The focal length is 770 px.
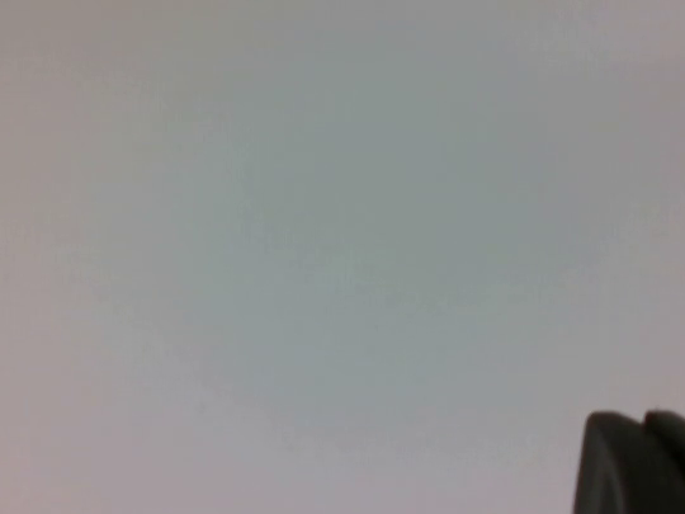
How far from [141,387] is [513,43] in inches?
11.23

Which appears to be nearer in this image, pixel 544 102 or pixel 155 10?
pixel 544 102

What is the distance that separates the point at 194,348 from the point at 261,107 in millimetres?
146

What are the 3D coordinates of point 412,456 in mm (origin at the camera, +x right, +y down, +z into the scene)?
(37, 105, 406)

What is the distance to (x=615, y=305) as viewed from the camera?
40.0 cm

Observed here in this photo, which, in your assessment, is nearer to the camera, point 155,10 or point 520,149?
point 520,149

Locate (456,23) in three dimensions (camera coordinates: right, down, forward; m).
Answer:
(0.064, -0.132, 0.438)

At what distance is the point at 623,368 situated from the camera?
1.295 ft

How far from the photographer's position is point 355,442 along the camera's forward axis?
41.3cm

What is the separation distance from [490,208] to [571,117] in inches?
2.57

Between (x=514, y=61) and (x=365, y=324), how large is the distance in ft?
0.547

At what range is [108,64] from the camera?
476 millimetres

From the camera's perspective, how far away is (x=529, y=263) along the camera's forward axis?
1.347ft

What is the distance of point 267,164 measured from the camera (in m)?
0.446

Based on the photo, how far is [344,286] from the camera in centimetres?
42.6

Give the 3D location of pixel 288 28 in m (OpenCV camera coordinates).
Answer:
(-0.032, -0.135, 0.457)

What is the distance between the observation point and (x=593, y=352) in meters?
0.398

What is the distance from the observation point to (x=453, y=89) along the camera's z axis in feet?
1.419

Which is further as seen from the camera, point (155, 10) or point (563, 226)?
point (155, 10)

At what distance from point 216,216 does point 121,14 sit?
145mm

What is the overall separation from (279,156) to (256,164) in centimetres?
1.4
